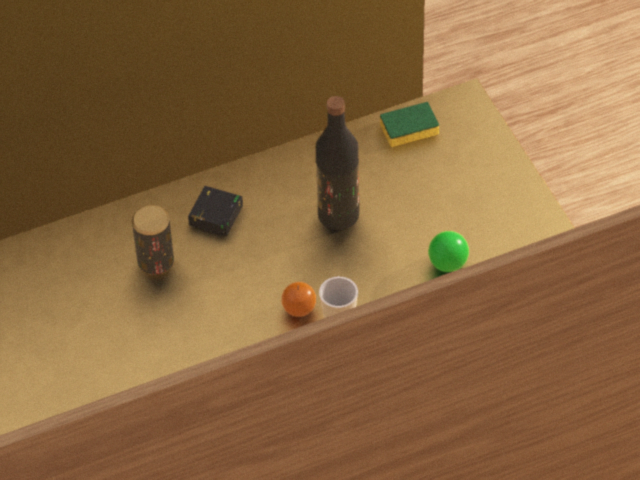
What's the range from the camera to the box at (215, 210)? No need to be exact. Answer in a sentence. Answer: From the viewpoint of this photo, the box at (215, 210) is 4.1 m away.
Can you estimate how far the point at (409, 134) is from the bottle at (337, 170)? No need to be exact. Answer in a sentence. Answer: The Euclidean distance from the bottle at (337, 170) to the point at (409, 134) measures 0.3 m.
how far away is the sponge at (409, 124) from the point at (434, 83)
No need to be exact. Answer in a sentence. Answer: The point at (434, 83) and the sponge at (409, 124) sit about 1.1 m from each other.
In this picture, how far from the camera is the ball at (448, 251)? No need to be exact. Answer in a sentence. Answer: The ball at (448, 251) lies at roughly 4.0 m from the camera.
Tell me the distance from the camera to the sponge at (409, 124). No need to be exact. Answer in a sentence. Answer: In camera coordinates, the sponge at (409, 124) has a depth of 4.2 m.
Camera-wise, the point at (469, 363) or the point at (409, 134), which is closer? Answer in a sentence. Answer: Comparing the point at (469, 363) and the point at (409, 134), the smaller distance from the camera belongs to the point at (469, 363).
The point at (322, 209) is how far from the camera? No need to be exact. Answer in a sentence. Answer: Looking through the camera, the point at (322, 209) is about 4.1 m away.
